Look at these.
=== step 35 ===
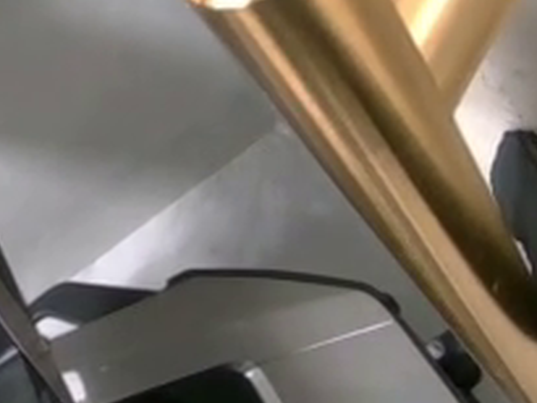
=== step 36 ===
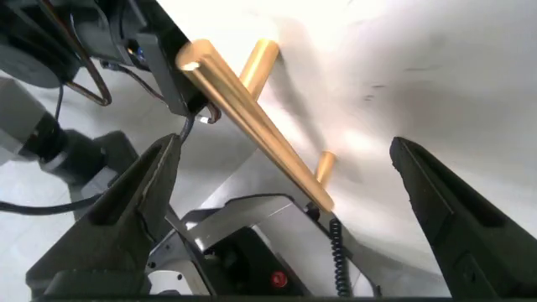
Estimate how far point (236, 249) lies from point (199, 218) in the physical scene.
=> 4 inches
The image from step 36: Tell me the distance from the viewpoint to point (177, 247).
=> 14 inches
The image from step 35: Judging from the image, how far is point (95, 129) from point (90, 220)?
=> 5 inches
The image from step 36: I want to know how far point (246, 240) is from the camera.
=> 22 inches
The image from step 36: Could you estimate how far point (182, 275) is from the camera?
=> 14 inches
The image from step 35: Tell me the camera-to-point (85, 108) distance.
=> 31 inches
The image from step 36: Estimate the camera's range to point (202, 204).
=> 37 inches
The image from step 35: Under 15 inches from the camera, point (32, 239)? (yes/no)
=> no
